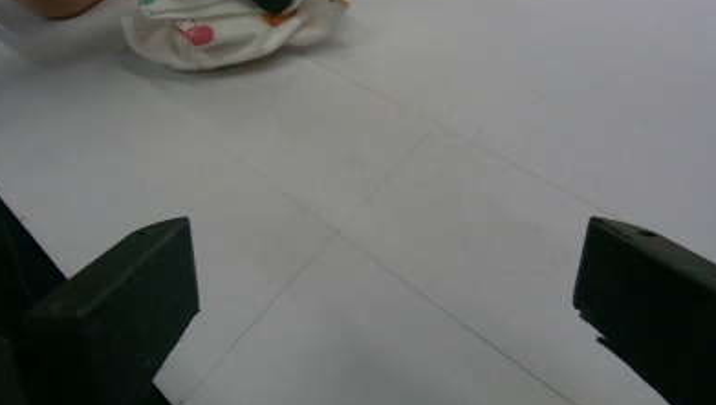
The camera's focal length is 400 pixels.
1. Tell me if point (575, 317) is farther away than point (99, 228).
no
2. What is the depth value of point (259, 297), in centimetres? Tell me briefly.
Depth: 19.3 centimeters.
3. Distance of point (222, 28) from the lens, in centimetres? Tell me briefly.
Roughly 25.1 centimeters from the viewpoint.
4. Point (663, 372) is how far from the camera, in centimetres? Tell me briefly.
The camera is 7.4 centimeters from point (663, 372).
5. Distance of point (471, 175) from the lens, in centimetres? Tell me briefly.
Looks like 22.2 centimeters.
